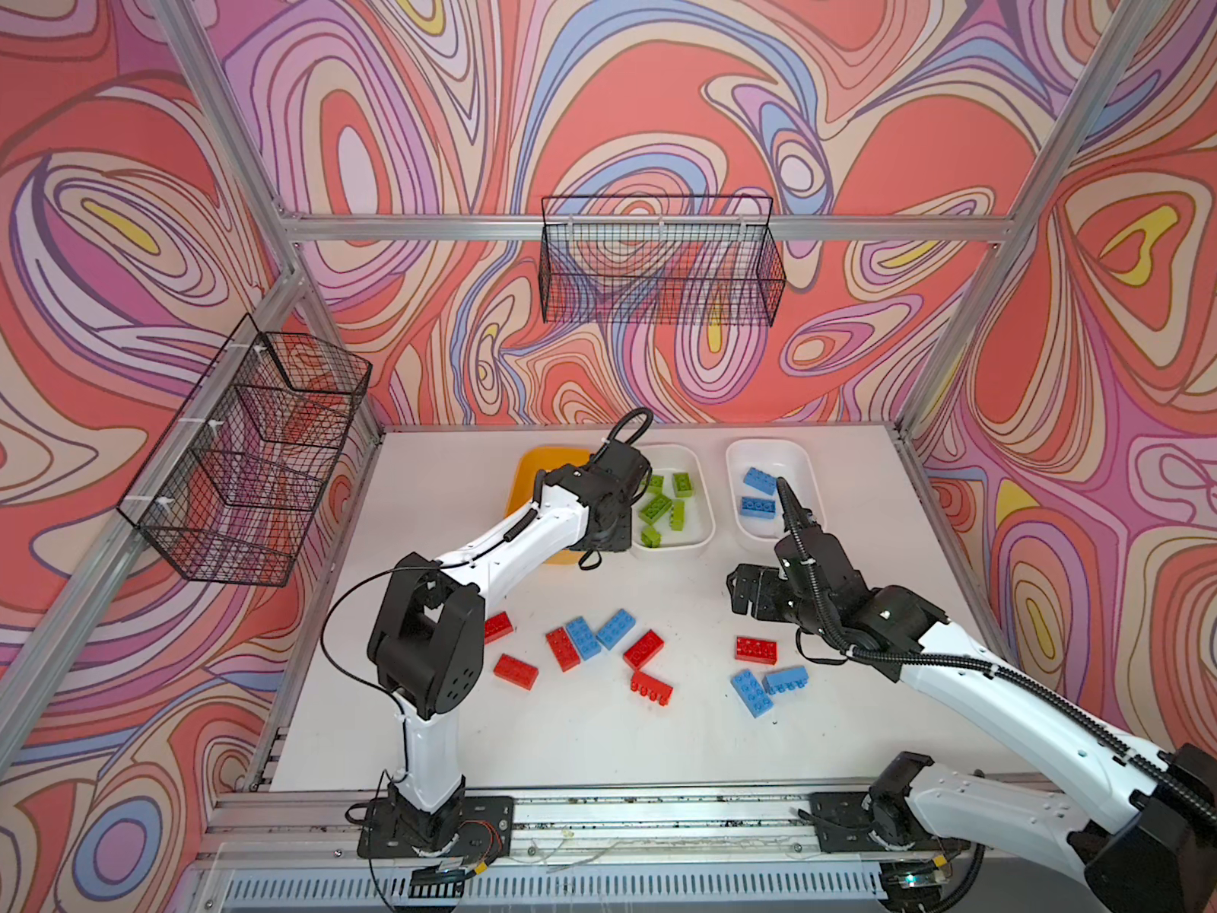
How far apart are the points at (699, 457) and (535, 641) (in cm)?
47.1
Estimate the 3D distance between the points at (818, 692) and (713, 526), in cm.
31.2
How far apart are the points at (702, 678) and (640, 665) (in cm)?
10.1
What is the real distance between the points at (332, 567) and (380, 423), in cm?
36.0
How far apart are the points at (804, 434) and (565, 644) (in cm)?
74.6
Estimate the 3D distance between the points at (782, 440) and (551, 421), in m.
0.51
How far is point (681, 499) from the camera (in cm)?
110.9
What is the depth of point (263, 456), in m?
0.83
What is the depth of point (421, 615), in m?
0.54
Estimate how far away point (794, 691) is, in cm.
86.6
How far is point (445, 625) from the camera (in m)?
0.48
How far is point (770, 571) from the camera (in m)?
0.70
